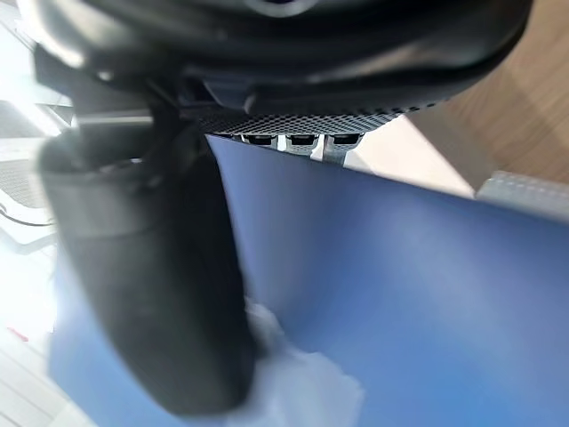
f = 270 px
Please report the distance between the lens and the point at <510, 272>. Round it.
9 centimetres
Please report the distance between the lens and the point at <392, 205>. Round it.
10 centimetres
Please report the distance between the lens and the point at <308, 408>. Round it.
9 centimetres
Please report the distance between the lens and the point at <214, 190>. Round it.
6 centimetres
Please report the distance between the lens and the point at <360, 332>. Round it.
10 centimetres
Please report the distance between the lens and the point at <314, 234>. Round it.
11 centimetres
